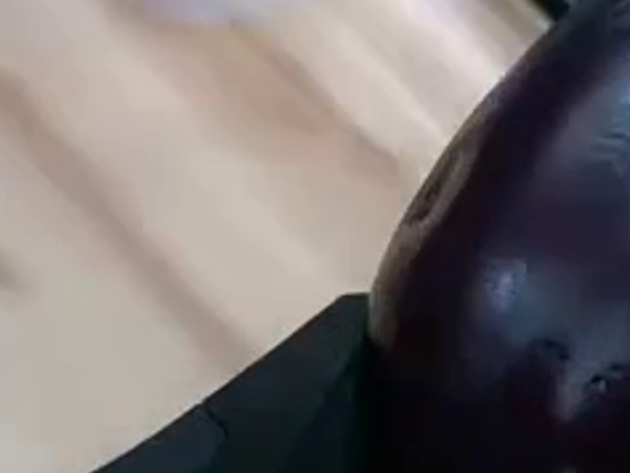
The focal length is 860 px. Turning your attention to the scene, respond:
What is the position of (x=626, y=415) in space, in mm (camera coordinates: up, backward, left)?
(-17, -80, -30)

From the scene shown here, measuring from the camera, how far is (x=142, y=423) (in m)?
0.310

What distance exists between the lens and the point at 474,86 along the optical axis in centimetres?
40.4

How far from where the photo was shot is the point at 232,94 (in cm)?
37.3

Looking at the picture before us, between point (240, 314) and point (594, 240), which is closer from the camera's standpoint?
point (594, 240)

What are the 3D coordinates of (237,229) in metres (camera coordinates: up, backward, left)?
(0.003, -0.347, 0.028)

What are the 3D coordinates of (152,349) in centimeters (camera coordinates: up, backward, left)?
(-3.9, -32.1, 5.5)

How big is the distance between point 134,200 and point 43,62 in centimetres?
6.9

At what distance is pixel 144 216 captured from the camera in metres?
0.342

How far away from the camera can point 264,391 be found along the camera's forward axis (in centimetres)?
8.0

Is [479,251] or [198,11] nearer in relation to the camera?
[479,251]

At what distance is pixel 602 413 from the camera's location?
3.11 inches

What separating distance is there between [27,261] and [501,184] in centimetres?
27.0

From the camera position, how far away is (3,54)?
35.9 cm

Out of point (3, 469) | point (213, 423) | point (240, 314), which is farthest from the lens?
point (240, 314)

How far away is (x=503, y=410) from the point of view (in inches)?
3.14

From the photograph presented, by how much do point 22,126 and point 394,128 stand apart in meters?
0.148

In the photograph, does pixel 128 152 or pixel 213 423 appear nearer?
pixel 213 423

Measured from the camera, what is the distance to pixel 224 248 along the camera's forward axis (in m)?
0.343

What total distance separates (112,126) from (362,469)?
0.286 meters

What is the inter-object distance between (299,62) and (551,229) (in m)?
0.319

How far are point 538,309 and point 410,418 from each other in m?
0.017

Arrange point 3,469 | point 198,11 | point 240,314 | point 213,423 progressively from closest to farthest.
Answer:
1. point 213,423
2. point 3,469
3. point 240,314
4. point 198,11
